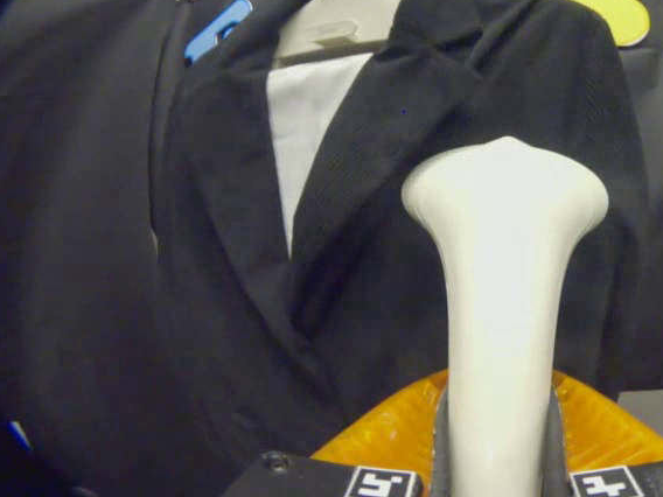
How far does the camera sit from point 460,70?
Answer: About 194 mm.
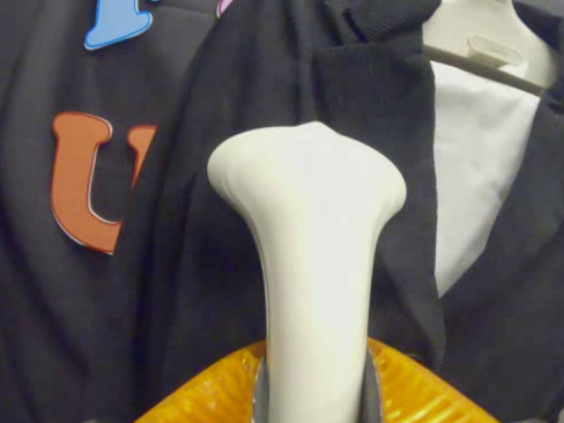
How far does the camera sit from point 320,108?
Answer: About 217 mm.
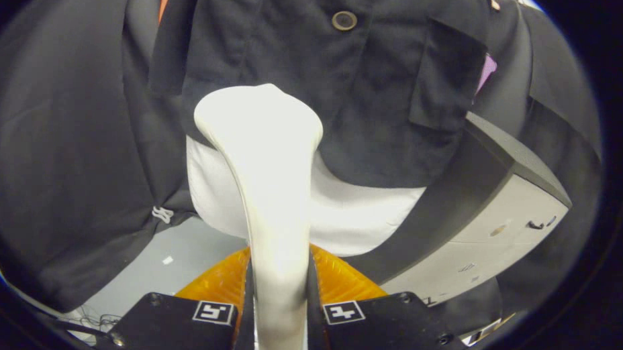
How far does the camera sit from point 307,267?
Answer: About 118 mm.
